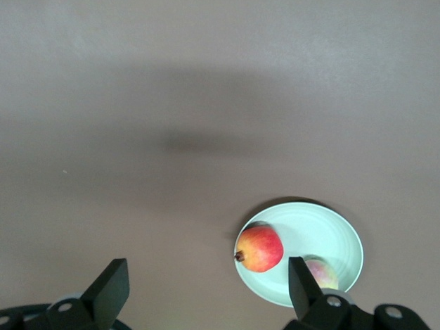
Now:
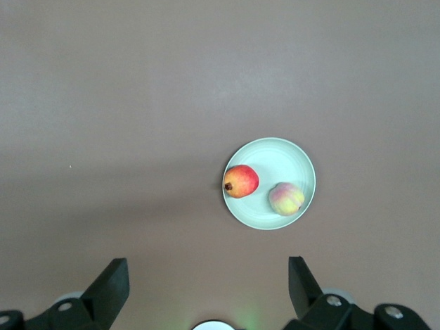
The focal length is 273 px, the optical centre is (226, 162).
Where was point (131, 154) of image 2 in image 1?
[135, 176]
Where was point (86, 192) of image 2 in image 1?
[82, 204]
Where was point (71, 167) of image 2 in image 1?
[68, 173]
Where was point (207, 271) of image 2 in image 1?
[201, 318]
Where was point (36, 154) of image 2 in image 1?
[33, 151]
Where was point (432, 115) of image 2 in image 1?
out of view
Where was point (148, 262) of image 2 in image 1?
[139, 291]
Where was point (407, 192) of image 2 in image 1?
out of view
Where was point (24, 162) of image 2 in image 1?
[21, 157]
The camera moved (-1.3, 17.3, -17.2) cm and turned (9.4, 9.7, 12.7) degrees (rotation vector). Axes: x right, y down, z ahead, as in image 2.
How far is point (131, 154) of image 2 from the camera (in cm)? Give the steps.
Same point in image 1: (135, 176)
Lens distortion: small
With the camera's turn undone = (135, 176) rotated by (-9.4, -9.7, -12.7) degrees = (88, 252)
Shift in y = 252 - 154 = 98 px
Pixels from centre = 252 - 162 = 90 px
Depth = (focal length * move down - pixels from centre * move ahead) / shift = (273 * 17.3 - 90 * (-17.2)) / 98 = (4722.9 - (-1548)) / 98 = 6270.9 / 98 = 64.0 cm
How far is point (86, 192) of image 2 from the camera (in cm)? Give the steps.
Same point in image 1: (82, 204)
Lens distortion: small
With the camera's turn undone = (82, 204) rotated by (-9.4, -9.7, -12.7) degrees = (28, 301)
Shift in y = 301 - 192 = 109 px
Pixels from centre = 301 - 162 = 139 px
Depth = (focal length * move down - pixels from centre * move ahead) / shift = (273 * 17.3 - 139 * (-17.2)) / 109 = (4722.9 - (-2390.8)) / 109 = 7113.7 / 109 = 65.3 cm
